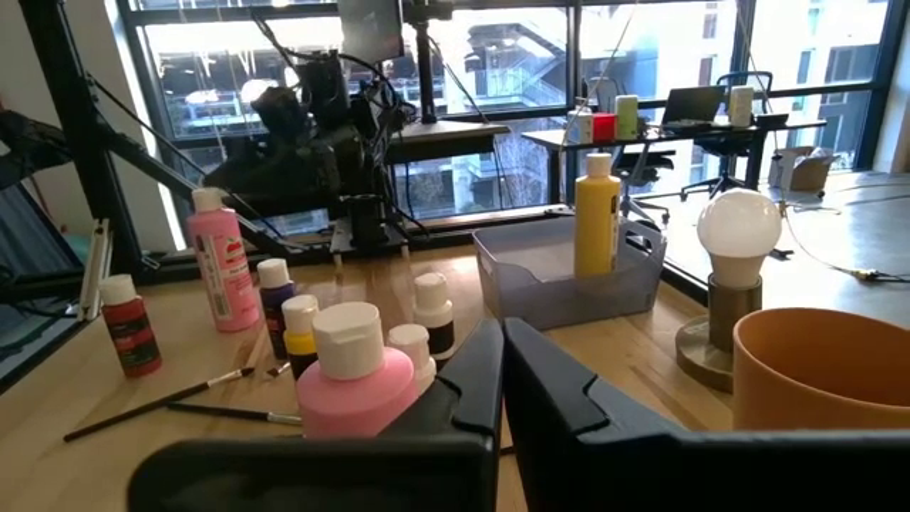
**Question:** If someone said the yellow bottle at 599,185 is to the right of the paintbrush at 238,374 in this photo, would they be wrong?
**Answer:** No

**Question:** Which side of the gripper, left or right, faces toward the paintbrush in the camera image?
**Answer:** Left

**Question:** From the camera's view, which of the two is not the rightmost: the orange cup or the yellow bottle at 599,185?
**Answer:** The yellow bottle

**Question:** Suppose we store range-from-camera for the pink bottle at 356,386 and the paintbrush. Which gets the minimum of the two ranges, the pink bottle at 356,386 or the paintbrush?
**Answer:** The pink bottle

**Question:** Were both items moved onto the same ray from the camera without changing their distances, which would be the occluded one, the yellow bottle at 599,185 or the orange cup?
**Answer:** The yellow bottle

**Question:** If you listed the objects in the order a Hebrew reader scans a line, which comes first, the orange cup or the pink bottle at 356,386?
**Answer:** The orange cup

